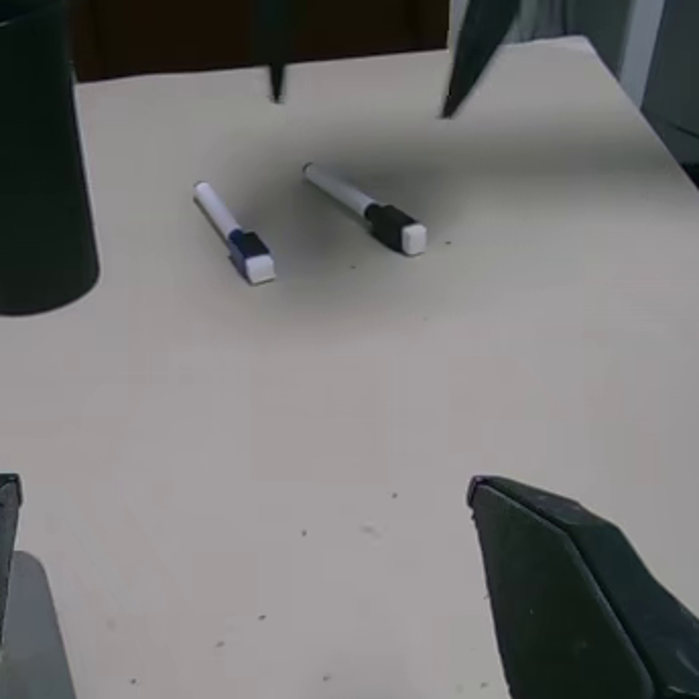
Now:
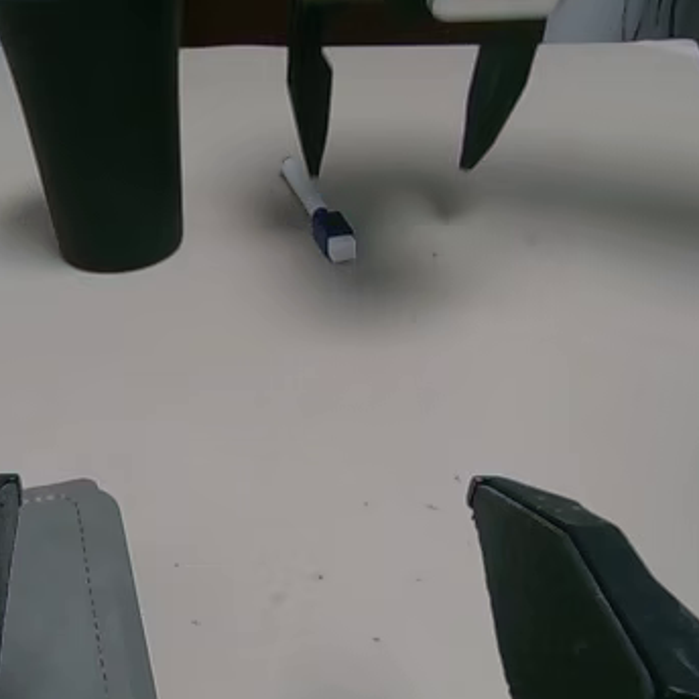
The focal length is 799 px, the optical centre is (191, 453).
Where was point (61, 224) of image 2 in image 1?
out of view
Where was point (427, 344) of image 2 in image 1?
[356, 357]
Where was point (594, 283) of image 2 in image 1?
[515, 279]
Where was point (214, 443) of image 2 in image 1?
[146, 483]
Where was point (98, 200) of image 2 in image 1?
[7, 241]
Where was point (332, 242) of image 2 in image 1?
[250, 264]
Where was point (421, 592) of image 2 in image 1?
[371, 618]
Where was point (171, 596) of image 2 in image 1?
[112, 651]
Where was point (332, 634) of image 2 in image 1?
[283, 674]
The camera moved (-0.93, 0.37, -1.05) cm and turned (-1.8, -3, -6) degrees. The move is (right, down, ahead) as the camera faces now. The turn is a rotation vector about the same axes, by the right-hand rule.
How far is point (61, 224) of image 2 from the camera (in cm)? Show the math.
Same point in image 1: out of view, so can't triangulate
Estimated depth ≈ 35.9 cm
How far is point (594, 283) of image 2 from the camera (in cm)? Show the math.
Same point in image 1: (515, 279)
Lens distortion: small
Without the rotation = (515, 279) rotated by (1.8, 3, 6) degrees = (586, 286)
Disparity in x = 586 - 594 = -8 px, too small to triangulate
Estimated depth ≈ 32.0 cm
